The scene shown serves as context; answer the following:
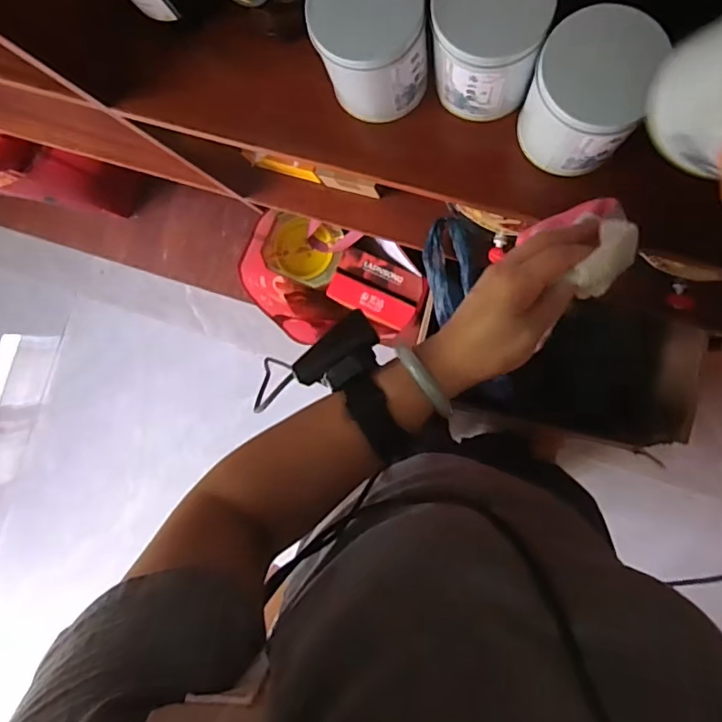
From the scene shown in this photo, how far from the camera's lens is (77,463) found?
4.862 feet

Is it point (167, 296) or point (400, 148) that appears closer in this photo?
point (400, 148)

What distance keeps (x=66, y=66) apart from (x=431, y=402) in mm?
477

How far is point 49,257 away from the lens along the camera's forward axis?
1385 millimetres

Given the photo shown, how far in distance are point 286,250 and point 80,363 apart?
699 mm

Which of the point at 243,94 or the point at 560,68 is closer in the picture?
the point at 560,68

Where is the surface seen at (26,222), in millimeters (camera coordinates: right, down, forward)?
(-835, -355, 1322)

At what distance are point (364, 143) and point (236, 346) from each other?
0.86 metres

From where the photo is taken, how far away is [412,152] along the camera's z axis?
0.60 meters

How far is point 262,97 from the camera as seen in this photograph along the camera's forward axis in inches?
24.01

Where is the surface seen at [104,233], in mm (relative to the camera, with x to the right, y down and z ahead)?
(-632, -323, 1303)

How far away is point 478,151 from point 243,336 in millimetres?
909

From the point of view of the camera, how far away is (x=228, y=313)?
1.35m

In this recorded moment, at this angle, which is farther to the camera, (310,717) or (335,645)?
(335,645)

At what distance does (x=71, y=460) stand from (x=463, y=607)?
4.789 ft

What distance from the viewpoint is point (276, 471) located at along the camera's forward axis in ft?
1.22

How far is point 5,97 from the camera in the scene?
3.203ft

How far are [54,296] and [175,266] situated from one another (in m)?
0.35

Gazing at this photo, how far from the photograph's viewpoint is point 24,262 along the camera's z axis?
4.692ft

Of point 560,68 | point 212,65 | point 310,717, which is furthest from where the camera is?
point 212,65

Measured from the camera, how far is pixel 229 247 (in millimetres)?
1325

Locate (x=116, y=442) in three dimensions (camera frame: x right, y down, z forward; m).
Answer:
(-0.633, 0.197, 1.449)

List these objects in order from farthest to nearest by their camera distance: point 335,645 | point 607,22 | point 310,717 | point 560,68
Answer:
point 560,68
point 607,22
point 335,645
point 310,717
